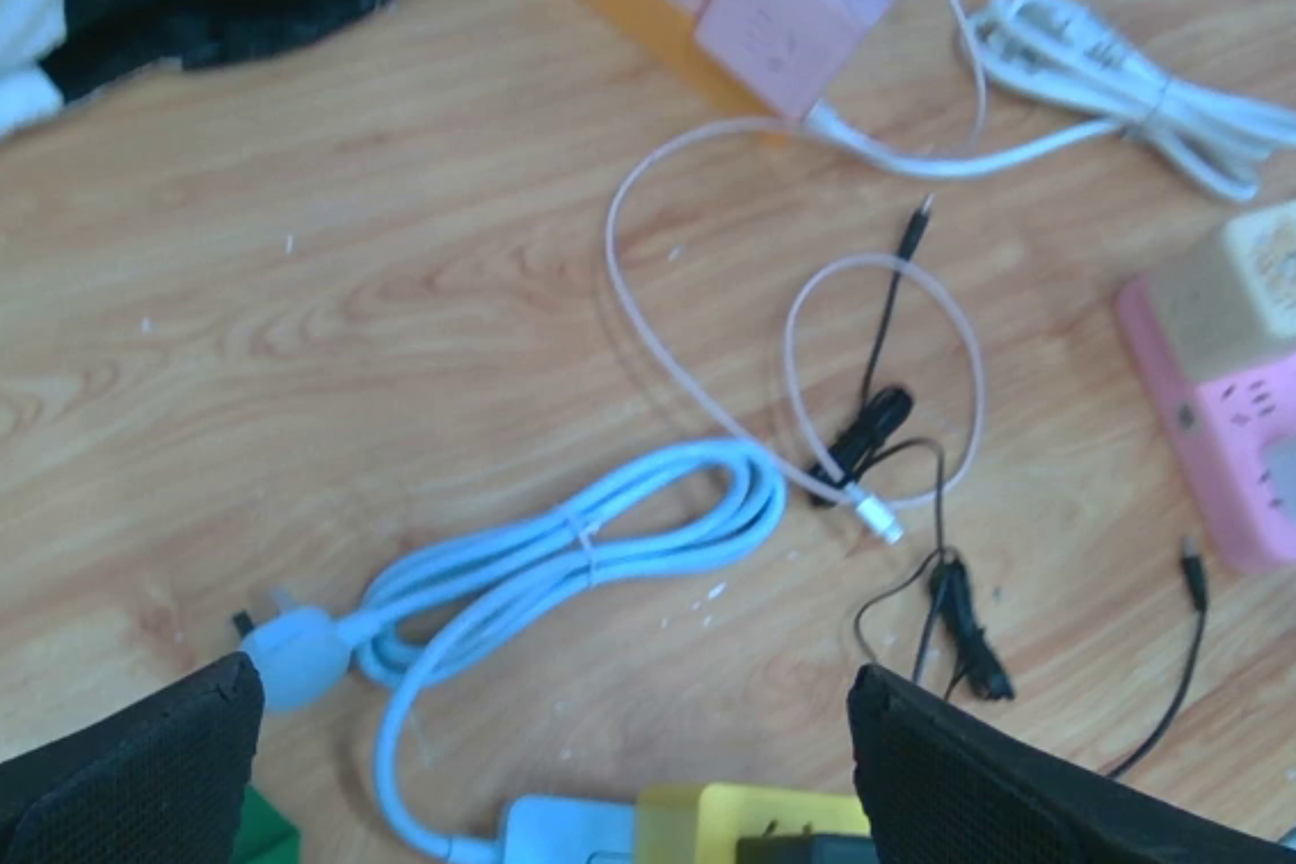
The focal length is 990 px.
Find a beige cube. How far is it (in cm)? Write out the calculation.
Location: (1278, 280)
Opposite edges: (1234, 221), (1291, 350)
Span in the image = √((1291 − 1234)² + (350 − 221)²) = 141 px
Physical span ≈ 5.8 cm
Depth = focal length × physical span ÷ span in the image = 990 × 5.8 ÷ 141 = 40.7 cm
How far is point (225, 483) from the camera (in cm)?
36.1
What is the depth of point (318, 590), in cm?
36.0
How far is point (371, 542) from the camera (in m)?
0.369
